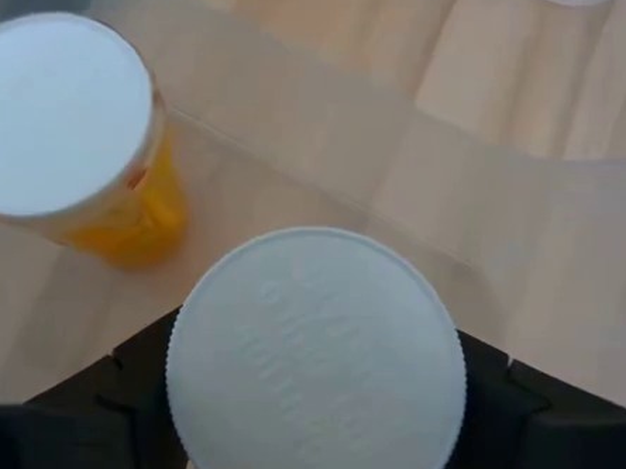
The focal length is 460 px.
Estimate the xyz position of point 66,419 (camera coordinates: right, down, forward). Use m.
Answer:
(-0.024, 0.018, 0.042)

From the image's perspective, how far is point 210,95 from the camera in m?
0.166

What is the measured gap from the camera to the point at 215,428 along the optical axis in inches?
2.72

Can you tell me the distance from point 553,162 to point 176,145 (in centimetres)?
13.5

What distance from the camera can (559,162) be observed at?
0.571ft

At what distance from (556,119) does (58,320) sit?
0.190m

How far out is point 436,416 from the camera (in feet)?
0.228

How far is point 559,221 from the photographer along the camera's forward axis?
0.556 feet

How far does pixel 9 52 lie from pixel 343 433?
0.100 metres

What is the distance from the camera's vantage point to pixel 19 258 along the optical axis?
0.473 ft

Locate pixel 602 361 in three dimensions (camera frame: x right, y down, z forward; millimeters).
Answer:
(96, 43, 162)

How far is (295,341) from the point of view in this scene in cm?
7.4

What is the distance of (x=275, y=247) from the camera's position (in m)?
0.078

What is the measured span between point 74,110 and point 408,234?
0.113 m

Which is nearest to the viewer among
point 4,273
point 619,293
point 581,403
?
point 581,403

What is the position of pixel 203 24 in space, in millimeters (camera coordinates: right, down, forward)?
(-42, -80, 172)

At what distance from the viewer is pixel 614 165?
17.6 centimetres

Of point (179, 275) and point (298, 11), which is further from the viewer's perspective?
point (298, 11)

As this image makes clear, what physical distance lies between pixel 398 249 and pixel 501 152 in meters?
0.053

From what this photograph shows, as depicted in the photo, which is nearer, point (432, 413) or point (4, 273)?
point (432, 413)

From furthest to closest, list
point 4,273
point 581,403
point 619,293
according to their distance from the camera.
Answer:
point 619,293
point 4,273
point 581,403

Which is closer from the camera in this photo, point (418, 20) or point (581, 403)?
point (581, 403)

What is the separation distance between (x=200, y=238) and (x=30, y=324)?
2.48 inches
